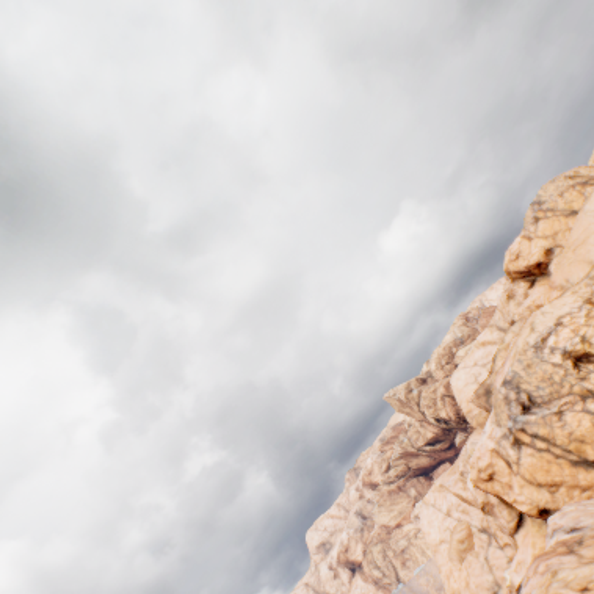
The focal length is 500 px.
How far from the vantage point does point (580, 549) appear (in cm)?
2472

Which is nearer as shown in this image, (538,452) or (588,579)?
(588,579)

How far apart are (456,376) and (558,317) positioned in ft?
110

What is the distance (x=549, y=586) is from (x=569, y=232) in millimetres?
49817

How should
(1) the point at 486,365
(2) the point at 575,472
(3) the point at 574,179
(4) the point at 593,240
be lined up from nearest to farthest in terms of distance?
(2) the point at 575,472 < (4) the point at 593,240 < (3) the point at 574,179 < (1) the point at 486,365

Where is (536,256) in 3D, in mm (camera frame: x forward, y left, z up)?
(64230, -30043, 4382)

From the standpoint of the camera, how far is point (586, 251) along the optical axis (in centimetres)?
5201

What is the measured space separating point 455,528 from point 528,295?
33.3 metres

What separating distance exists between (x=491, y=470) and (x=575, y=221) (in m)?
28.8

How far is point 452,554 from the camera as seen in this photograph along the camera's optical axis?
65.8 m

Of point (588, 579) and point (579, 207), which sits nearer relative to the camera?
point (588, 579)

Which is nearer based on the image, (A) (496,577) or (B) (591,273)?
(B) (591,273)

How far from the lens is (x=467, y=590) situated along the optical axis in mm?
63837

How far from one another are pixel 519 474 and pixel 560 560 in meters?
22.4

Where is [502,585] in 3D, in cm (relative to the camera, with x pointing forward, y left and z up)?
(5988, -2677, -3748)

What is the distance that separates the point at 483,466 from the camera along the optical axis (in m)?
49.5

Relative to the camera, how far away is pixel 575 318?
44.1 meters

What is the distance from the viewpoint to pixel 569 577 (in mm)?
22702

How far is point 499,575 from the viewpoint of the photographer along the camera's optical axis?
6019 cm

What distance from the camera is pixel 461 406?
235ft

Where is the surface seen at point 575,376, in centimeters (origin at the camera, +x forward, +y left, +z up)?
(4179, -2359, -706)

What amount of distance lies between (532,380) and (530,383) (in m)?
0.38

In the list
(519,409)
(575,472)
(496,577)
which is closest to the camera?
(575,472)
